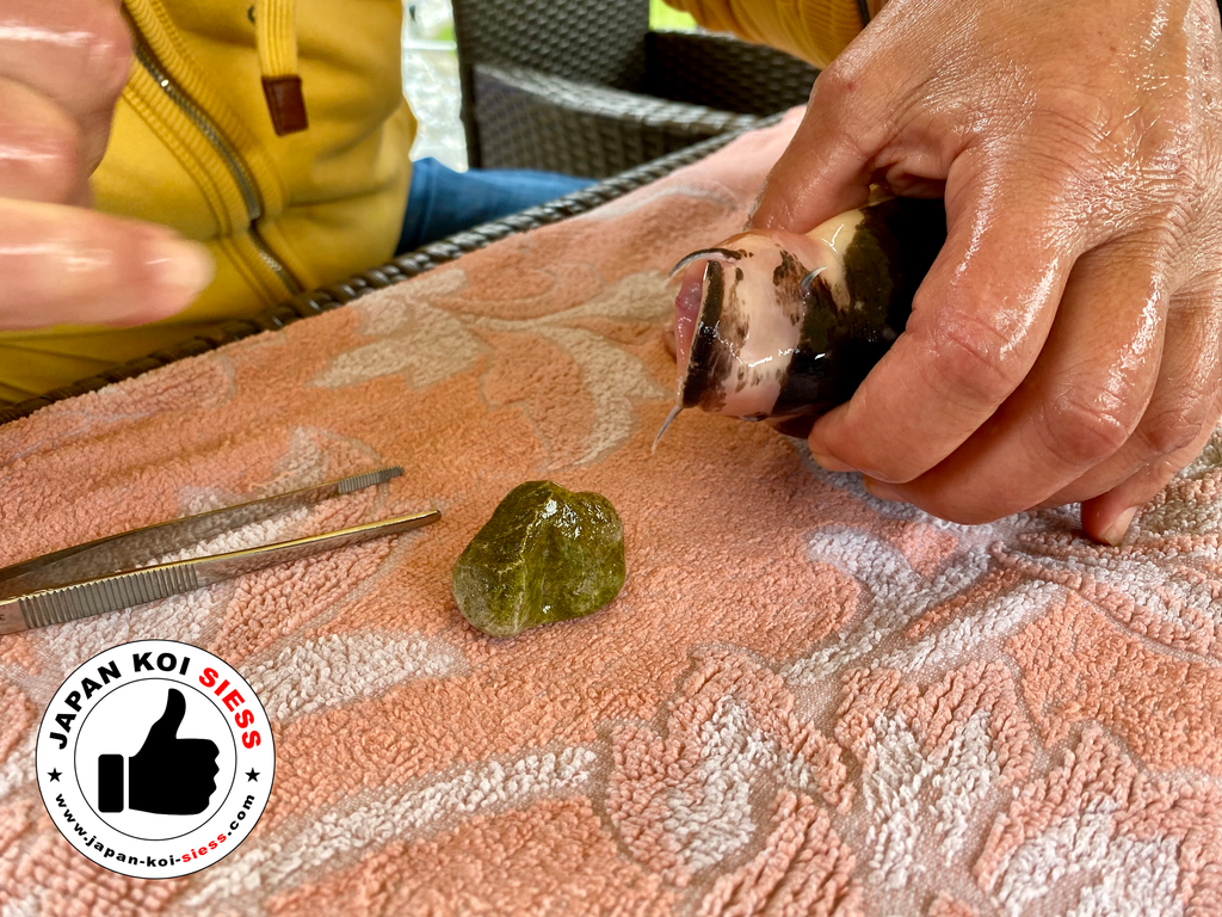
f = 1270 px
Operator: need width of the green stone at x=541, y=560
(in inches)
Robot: 1.2
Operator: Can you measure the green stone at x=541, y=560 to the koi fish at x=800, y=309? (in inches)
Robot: 2.3
